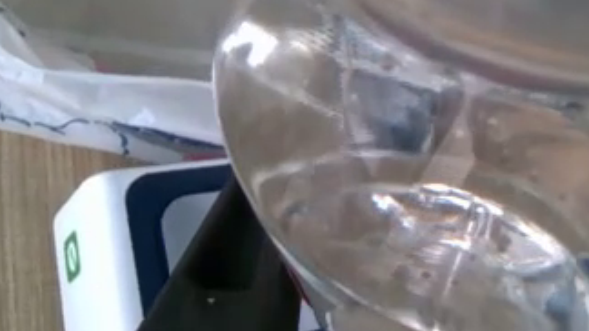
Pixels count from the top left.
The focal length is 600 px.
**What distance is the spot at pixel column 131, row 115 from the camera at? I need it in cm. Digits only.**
27.6

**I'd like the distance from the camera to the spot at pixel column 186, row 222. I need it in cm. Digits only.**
27.0

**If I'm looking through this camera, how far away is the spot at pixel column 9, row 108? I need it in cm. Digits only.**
28.0

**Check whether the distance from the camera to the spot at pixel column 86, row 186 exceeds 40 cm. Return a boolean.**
False

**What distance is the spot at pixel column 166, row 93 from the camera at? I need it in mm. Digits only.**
276

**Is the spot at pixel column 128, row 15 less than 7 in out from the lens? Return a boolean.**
False

